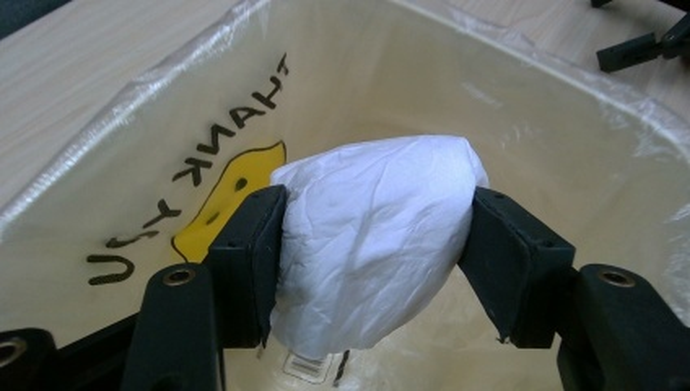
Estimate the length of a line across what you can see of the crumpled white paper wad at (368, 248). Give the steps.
Physical size ≈ 4.8 cm
Edges: (282, 248), (461, 248)
Size in pixels = 461 - 282 = 179 px
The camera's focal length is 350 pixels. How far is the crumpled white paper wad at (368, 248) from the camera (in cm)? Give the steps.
Depth = focal length × physical size / size in pixels = 350 × 4.8 / 179 = 9.4 cm
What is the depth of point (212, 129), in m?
0.136
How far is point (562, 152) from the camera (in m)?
0.131
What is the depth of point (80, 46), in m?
0.307
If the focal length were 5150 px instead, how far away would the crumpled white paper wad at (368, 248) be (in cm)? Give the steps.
Depth = focal length × physical size / size in pixels = 5150 × 4.8 / 179 = 138.1 cm
